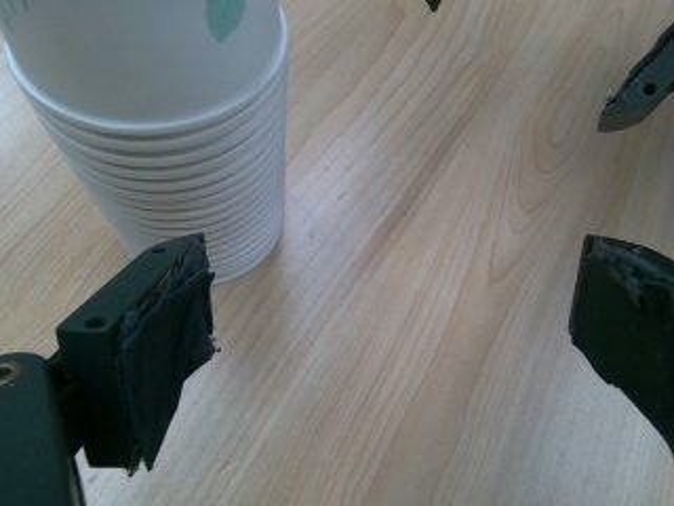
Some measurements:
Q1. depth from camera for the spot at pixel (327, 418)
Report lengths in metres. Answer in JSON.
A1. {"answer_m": 0.174}

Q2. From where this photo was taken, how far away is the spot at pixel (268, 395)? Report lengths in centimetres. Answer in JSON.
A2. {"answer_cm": 17.6}

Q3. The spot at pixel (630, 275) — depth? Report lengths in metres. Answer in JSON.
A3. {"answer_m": 0.078}

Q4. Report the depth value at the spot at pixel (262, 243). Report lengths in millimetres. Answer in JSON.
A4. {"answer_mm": 190}

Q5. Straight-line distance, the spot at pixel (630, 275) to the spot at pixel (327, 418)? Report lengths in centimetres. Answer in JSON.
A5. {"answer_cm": 12.5}

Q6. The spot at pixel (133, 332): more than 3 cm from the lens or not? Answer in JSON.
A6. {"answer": true}

